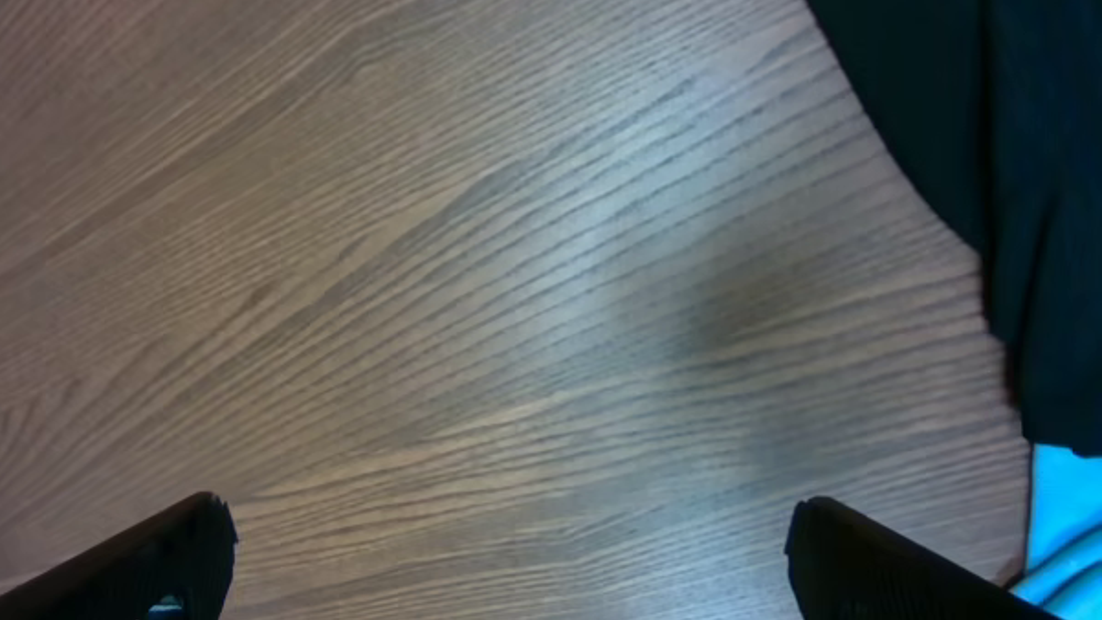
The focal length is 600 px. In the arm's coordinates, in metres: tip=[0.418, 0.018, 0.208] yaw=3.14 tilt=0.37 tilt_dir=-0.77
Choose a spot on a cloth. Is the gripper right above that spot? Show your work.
Cloth: pixel (1058, 586)
Going straight down, the gripper lands at: (629, 308)
Error right in the image: about 0.188 m
Error up in the image: about -0.110 m
Image right, in the arm's axes = (cos(yaw), sin(yaw)) = (cos(3.14), sin(3.14)) = (-1.000, 0.002)
Image up, in the arm's axes = (-sin(yaw), cos(yaw)) = (-0.002, -1.000)
Move = error right * image right + error up * image up = 0.188 * (-1.000, 0.002) + (-0.110) * (-0.002, -1.000) = (-0.188, 0.110) m
Target = tip + move = (0.418, 0.018) + (-0.188, 0.110) = (0.230, 0.128) m
Length of the move = sqrt((-0.188)^2 + 0.110^2) = 0.218 m
Lined up (within 0.02 m)? 0.218 >= 0.02, so no
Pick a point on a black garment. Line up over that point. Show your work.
Black garment: pixel (969, 55)
Going straight down, the gripper lands at: (629, 308)
Error right in the image: about 0.130 m
Error up in the image: about 0.110 m
Image right, in the arm's axes = (cos(yaw), sin(yaw)) = (cos(3.14), sin(3.14)) = (-1.000, 0.002)
Image up, in the arm's axes = (-sin(yaw), cos(yaw)) = (-0.002, -1.000)
Move = error right * image right + error up * image up = 0.130 * (-1.000, 0.002) + 0.110 * (-0.002, -1.000) = (-0.130, -0.110) m
Target = tip + move = (0.418, 0.018) + (-0.130, -0.110) = (0.288, -0.092) m
Length of the move = sqrt((-0.130)^2 + (-0.110)^2) = 0.170 m
Lined up already (within 0.02 m)? 0.170 >= 0.02, so no
